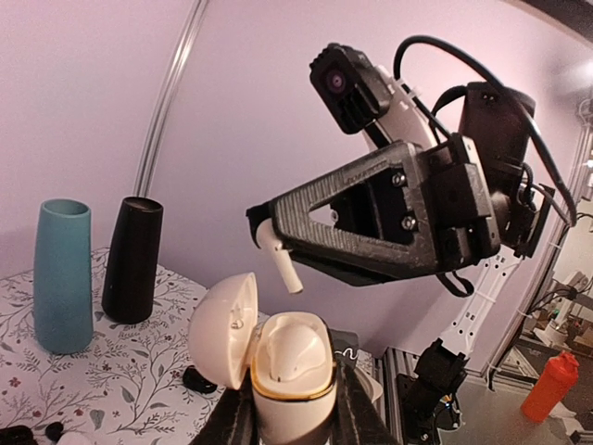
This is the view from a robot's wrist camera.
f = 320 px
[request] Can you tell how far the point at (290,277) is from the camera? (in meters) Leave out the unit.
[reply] 0.120
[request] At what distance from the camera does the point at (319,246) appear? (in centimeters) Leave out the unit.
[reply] 12.2
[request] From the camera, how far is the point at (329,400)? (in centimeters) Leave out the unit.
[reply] 6.9
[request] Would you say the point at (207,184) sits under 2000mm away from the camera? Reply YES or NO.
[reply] YES
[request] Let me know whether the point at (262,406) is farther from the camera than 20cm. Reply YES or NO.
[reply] NO
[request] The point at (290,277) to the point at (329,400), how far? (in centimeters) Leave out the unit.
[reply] 5.6
